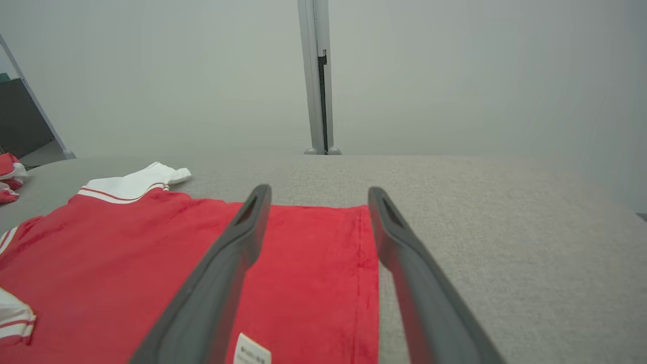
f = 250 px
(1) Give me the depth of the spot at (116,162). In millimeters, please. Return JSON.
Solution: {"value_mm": 478}
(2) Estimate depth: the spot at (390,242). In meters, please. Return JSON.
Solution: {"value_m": 0.082}
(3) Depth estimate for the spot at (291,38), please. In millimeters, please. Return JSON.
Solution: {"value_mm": 586}
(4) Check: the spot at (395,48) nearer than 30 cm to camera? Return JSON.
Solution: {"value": false}
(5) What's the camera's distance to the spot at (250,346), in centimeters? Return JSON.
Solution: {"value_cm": 13.1}
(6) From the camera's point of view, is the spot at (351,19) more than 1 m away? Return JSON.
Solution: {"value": false}
